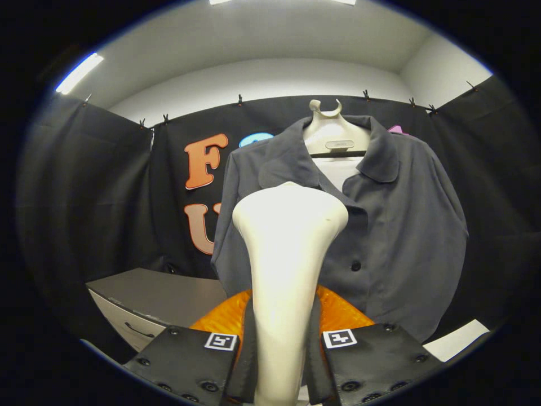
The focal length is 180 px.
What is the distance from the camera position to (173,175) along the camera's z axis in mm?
1077

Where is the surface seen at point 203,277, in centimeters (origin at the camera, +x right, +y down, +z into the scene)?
(-42.6, 52.4, 100.6)

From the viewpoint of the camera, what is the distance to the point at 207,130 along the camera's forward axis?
1.074 metres

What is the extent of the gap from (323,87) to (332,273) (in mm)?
1601

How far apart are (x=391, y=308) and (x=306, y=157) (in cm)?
31.3

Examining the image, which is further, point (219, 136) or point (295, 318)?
point (219, 136)

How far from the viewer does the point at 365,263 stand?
0.744 feet

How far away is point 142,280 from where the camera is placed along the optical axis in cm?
48.0

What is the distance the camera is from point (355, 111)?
918mm

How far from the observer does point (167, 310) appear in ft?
1.028

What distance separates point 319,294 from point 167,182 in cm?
123.1

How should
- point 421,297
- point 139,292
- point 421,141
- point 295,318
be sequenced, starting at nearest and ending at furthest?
1. point 295,318
2. point 421,297
3. point 421,141
4. point 139,292

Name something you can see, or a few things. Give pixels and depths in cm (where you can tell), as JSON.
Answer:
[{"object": "drawer handle", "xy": [146, 335]}, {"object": "grey button-up shirt", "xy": [395, 225], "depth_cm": 22.9}, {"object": "white hanger", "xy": [331, 132]}, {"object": "garment steamer", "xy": [285, 254], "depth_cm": 11.0}]

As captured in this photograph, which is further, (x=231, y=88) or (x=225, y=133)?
(x=231, y=88)

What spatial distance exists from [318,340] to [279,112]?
1191 mm

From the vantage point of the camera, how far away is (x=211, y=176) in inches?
40.03

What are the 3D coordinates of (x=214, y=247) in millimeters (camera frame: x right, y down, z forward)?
(-87, 77, 266)

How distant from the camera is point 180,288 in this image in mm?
455
